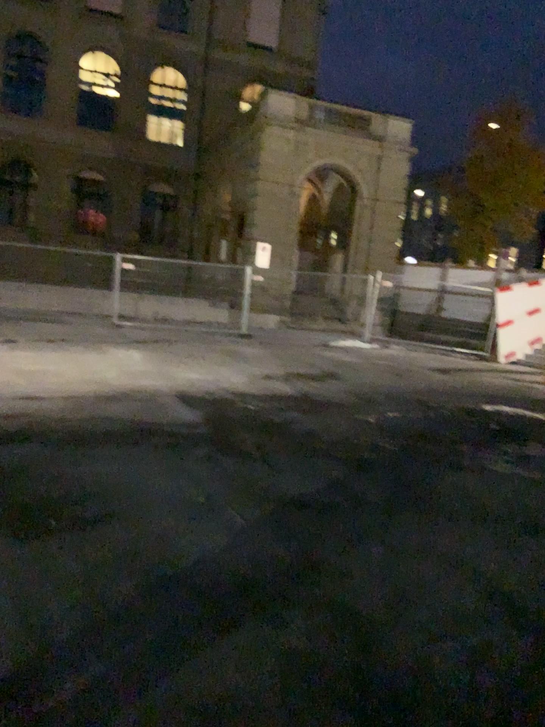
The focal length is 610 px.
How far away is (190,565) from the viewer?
3250 mm

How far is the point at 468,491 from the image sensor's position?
15.8 feet

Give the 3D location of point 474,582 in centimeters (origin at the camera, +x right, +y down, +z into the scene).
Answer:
(110, 123, 329)

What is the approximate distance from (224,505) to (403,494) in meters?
1.41

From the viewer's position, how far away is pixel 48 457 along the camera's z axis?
4824 mm

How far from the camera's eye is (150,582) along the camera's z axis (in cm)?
303

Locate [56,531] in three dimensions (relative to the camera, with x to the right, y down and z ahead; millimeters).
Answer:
(-1255, 1026, 3557)

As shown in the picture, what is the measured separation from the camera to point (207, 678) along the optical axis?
233 centimetres

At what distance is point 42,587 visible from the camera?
292 cm

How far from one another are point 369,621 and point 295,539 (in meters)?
0.93

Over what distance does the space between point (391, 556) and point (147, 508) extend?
158 centimetres

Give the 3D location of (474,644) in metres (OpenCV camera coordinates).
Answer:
(0.89, 1.28, 2.69)

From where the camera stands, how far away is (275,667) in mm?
2426

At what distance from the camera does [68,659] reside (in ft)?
7.81

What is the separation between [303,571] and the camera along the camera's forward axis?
328 cm
